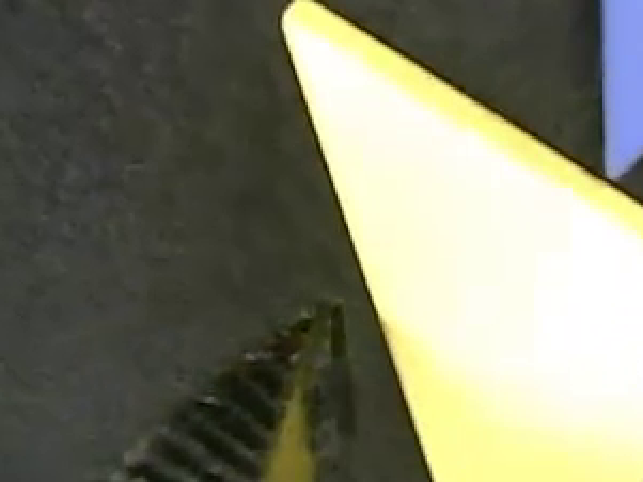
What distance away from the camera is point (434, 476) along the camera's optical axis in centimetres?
14.0

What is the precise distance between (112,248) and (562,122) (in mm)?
65

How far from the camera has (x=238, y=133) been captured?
0.409 ft

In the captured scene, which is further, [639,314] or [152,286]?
[152,286]

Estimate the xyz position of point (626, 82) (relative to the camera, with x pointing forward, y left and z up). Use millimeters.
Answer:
(104, -34, 18)

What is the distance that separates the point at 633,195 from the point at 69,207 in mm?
75

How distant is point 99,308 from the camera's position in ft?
0.48

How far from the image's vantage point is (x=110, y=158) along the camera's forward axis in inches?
5.16

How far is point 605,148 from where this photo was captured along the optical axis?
0.11 m

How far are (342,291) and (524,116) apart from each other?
0.04m

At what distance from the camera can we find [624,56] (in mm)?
102

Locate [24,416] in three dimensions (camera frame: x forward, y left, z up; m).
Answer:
(0.160, 0.046, -0.028)

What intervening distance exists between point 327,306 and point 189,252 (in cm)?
2.1

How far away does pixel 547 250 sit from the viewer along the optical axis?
0.386ft

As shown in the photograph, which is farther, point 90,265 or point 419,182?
point 90,265

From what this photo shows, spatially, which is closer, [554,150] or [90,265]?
[554,150]

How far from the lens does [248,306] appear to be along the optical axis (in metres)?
0.14

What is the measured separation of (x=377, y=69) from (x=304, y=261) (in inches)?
1.26

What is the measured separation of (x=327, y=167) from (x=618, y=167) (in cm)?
3.6

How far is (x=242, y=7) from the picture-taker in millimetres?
116

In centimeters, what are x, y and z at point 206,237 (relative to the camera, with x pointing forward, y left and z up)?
(13.4, 1.6, 0.0)
